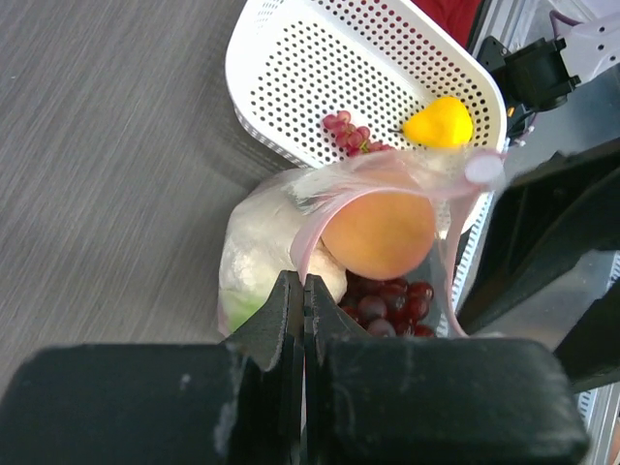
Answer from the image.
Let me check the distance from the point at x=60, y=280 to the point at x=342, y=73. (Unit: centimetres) 40.8 centimetres
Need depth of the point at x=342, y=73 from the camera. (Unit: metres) 0.500 metres
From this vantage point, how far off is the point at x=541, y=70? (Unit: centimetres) 47.9 centimetres
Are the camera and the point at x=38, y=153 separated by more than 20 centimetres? yes
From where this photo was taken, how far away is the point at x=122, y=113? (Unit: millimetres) 399 millimetres
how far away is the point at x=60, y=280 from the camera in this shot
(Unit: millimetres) 372 millimetres
